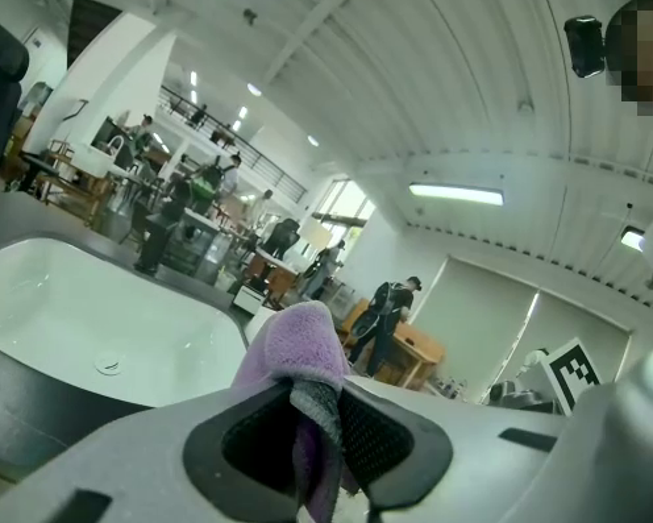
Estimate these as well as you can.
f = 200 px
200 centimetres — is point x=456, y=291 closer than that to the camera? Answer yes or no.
No.

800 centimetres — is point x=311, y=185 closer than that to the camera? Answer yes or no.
Yes.

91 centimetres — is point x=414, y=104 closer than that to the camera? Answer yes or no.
No.

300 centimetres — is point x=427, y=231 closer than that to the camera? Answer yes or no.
No.

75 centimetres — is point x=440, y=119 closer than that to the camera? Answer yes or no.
No.

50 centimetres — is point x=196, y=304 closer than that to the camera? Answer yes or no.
Yes.

